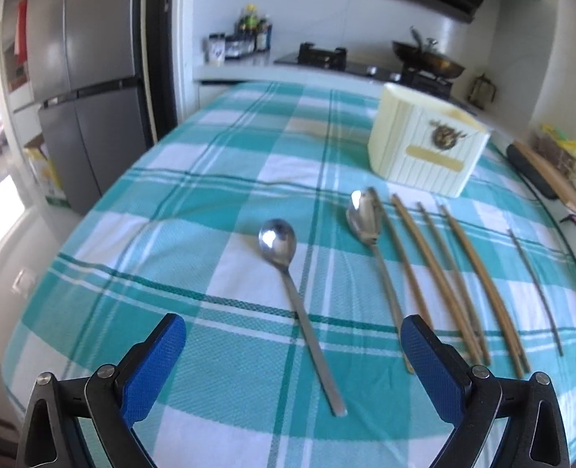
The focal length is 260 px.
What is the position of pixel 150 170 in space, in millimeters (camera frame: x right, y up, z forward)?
(-199, 93, 329)

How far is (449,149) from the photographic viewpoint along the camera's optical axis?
0.294 metres

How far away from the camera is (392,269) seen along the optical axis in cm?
24.2

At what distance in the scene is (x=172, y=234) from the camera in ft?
0.811

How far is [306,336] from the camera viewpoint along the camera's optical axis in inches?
7.37

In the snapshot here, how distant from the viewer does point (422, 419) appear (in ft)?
0.448

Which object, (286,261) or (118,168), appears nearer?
(286,261)

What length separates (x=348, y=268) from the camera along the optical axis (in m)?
0.239

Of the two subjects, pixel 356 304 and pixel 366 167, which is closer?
pixel 356 304

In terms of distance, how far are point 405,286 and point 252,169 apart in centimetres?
24.4

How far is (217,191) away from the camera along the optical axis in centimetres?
30.3

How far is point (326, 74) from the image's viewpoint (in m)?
0.649

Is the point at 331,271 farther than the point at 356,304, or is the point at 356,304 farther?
the point at 331,271

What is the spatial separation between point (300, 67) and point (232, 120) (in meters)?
0.414

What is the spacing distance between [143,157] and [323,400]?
1.339 ft

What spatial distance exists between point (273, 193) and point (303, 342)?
0.184 metres

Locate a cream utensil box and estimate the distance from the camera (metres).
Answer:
[426,148], 0.305 metres

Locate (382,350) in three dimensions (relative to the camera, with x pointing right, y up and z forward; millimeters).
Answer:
(76, -93, 182)
